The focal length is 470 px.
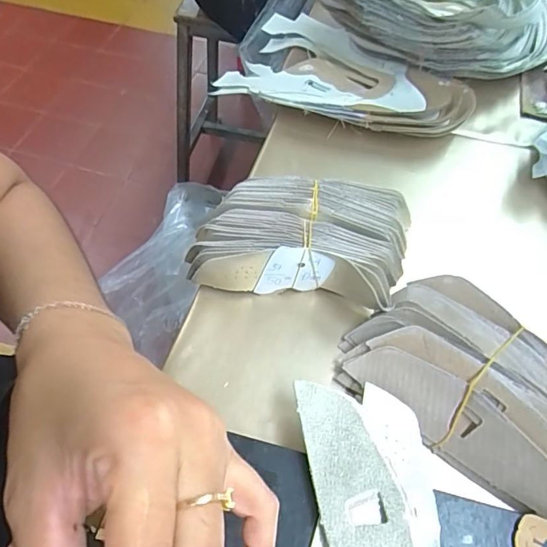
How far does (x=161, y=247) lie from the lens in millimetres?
1066

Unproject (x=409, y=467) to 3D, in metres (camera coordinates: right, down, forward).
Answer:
(0.090, 0.128, 0.305)

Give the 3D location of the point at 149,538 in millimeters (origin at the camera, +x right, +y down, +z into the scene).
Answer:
(-35, 75, 131)

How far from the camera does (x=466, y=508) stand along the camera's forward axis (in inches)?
11.85

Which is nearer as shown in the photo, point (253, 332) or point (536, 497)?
point (536, 497)

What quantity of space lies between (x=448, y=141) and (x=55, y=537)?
508 mm

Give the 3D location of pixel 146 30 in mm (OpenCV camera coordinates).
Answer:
(-502, -959, 1856)

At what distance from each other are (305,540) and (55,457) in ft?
0.64

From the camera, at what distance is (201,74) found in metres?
1.68

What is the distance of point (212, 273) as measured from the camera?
383 mm

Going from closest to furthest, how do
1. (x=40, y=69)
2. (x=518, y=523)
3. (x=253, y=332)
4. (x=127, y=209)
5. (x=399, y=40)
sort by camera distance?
(x=518, y=523) < (x=253, y=332) < (x=399, y=40) < (x=127, y=209) < (x=40, y=69)

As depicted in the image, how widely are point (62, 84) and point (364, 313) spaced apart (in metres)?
1.72

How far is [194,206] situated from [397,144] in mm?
710

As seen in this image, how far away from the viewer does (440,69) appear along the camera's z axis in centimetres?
55.2

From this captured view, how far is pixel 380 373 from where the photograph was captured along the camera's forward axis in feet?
1.14

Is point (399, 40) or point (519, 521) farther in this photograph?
point (399, 40)

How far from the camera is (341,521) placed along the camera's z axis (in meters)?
0.28

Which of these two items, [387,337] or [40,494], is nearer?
[40,494]

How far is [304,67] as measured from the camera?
565 millimetres

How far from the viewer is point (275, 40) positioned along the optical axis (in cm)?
63.5

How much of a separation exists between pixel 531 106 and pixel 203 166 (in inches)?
44.00

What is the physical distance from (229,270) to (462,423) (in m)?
0.21

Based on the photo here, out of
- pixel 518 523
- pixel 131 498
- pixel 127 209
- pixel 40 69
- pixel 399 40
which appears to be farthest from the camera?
pixel 40 69
